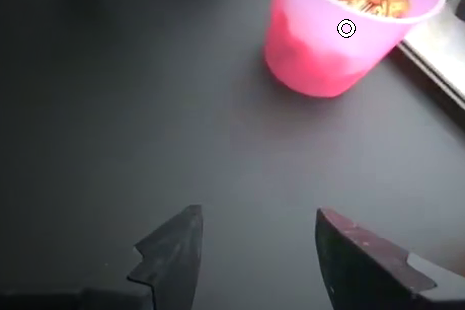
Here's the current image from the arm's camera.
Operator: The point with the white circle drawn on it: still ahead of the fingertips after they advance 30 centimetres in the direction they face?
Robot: no
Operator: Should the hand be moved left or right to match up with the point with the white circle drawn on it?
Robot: right
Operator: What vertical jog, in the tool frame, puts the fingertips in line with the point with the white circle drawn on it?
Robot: 6.4 centimetres up
